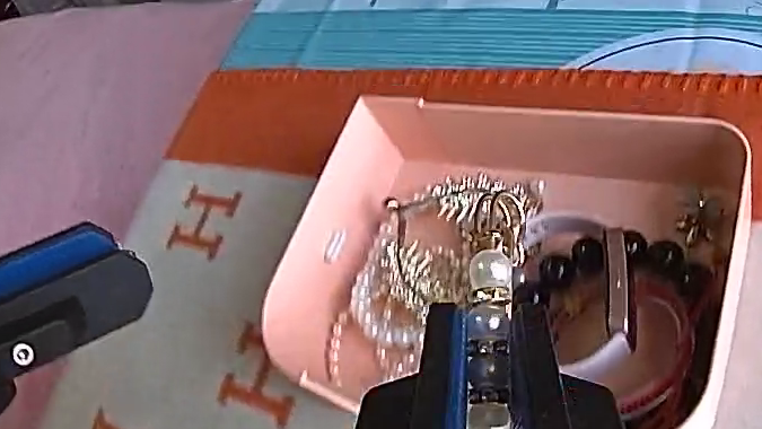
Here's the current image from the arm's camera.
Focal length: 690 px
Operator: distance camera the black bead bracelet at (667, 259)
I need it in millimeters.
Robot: 260 mm, roughly.
